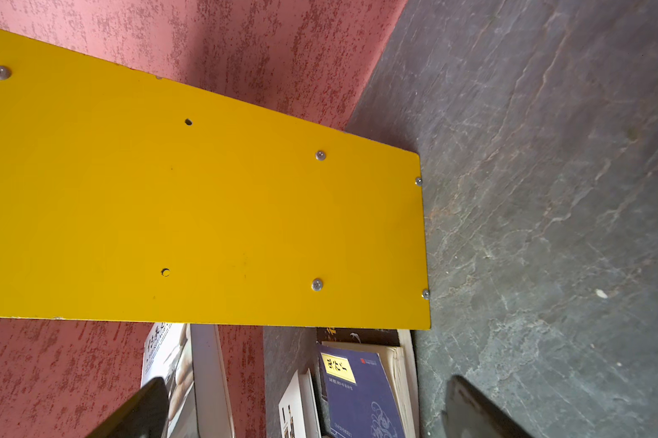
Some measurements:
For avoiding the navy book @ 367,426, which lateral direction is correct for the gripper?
Left.
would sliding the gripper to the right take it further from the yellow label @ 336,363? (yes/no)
No.
